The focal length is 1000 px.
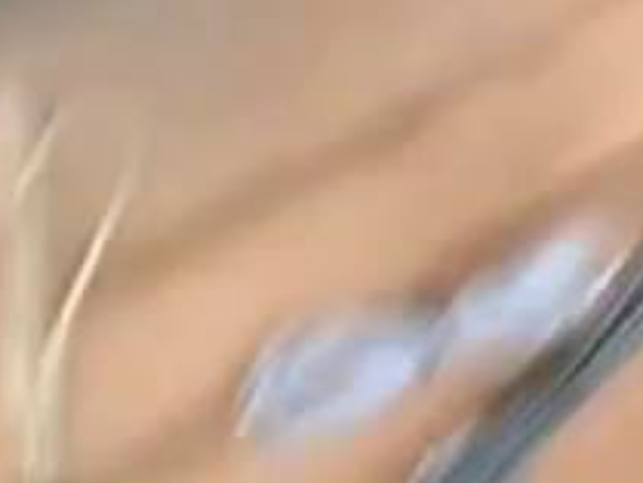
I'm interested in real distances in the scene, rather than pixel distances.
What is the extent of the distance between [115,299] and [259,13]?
0.090m

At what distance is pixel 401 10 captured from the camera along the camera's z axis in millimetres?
313

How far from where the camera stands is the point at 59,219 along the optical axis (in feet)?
0.906

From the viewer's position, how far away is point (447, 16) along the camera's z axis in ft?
1.048

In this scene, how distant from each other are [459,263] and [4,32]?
14.8 cm

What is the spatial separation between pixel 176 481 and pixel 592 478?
0.513 feet

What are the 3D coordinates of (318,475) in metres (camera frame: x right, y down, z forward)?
(-0.001, 0.074, 0.310)

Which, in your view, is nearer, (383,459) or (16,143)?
(16,143)

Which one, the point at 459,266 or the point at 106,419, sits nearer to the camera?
the point at 106,419

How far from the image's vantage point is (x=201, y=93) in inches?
11.41

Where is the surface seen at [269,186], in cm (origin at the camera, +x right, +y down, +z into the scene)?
(-1.4, -1.5, 29.9)

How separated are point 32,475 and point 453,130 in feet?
0.533

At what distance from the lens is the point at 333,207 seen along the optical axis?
308 mm

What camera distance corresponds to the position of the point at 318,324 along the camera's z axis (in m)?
0.308

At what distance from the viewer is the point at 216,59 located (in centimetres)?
29.1

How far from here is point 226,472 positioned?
11.74 inches

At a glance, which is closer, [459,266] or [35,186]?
[35,186]

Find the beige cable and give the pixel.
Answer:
[23,441]
